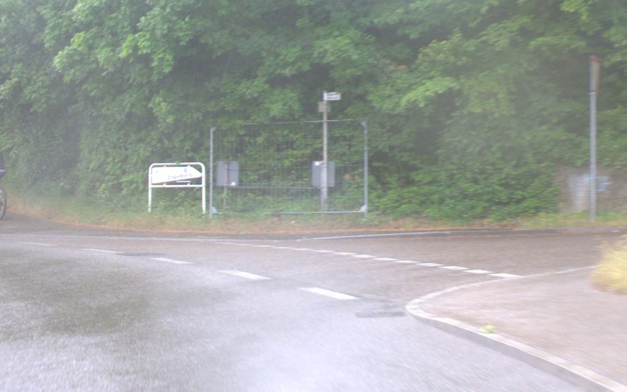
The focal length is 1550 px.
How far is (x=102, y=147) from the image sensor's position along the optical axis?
35414mm

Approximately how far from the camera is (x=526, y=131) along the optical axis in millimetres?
29128

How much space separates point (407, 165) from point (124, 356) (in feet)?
62.0

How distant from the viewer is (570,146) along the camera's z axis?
29.1 meters

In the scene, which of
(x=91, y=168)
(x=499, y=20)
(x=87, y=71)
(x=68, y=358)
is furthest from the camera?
(x=91, y=168)

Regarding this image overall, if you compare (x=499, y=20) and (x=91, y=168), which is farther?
(x=91, y=168)

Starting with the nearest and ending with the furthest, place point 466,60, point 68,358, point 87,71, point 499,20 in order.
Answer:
point 68,358 → point 466,60 → point 499,20 → point 87,71

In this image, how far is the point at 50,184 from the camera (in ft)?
124

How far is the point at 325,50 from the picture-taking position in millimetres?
30218

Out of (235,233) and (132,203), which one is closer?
(235,233)

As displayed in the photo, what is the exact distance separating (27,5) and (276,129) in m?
7.28

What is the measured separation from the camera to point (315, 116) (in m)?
30.8

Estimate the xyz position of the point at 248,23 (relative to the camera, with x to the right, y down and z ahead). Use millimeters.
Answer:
(-1296, -3435, 31078)

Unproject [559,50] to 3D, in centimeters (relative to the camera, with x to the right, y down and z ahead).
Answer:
(456, -269, 2874)

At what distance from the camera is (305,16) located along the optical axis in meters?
31.8

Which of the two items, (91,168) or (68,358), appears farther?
(91,168)

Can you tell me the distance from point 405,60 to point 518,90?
8.15 feet

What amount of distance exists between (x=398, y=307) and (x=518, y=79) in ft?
45.4

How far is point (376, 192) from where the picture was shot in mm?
30333

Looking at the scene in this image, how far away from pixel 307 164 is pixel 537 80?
488 centimetres

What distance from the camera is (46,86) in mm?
34885

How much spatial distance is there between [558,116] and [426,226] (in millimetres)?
3375

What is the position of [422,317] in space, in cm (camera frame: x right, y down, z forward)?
(106, 117, 1504)
